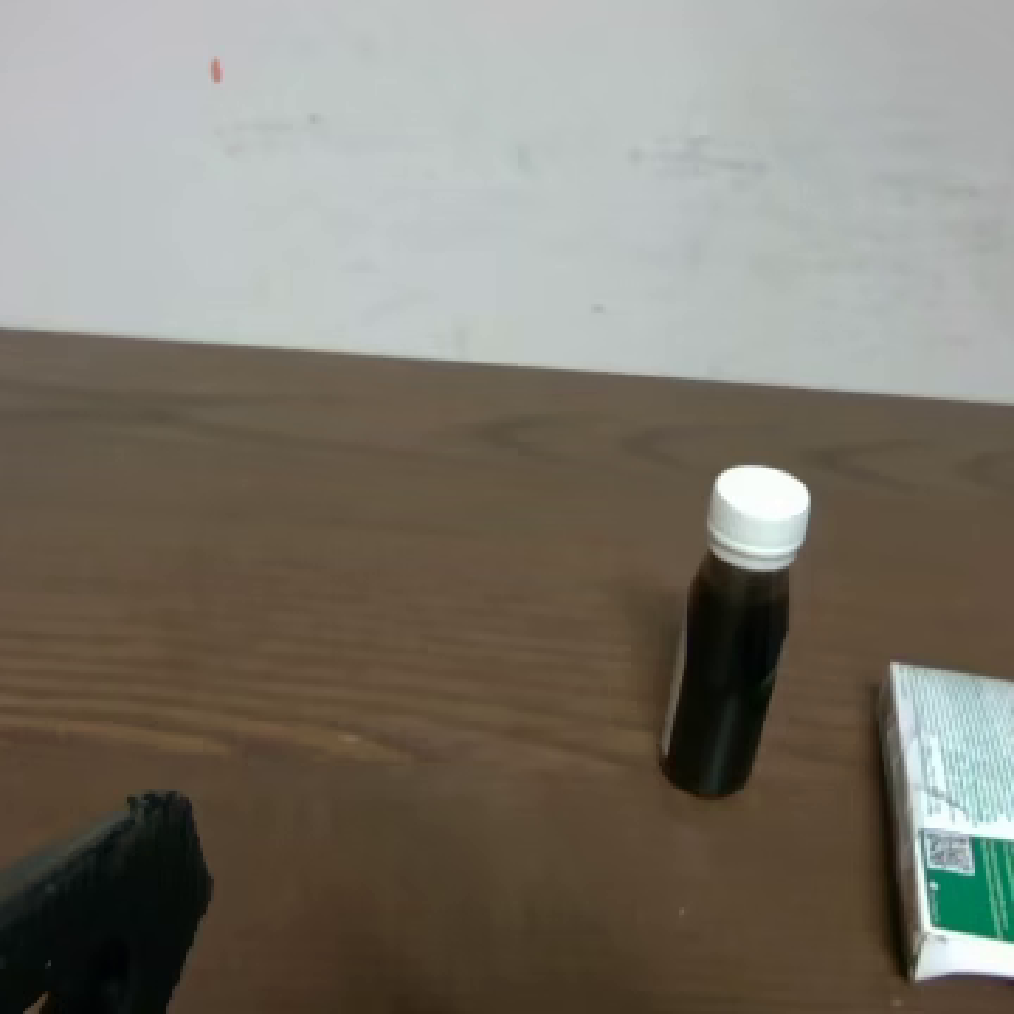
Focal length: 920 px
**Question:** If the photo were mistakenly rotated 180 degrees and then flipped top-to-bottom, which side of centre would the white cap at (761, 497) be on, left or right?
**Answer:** left

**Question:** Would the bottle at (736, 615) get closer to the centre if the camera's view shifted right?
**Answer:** yes

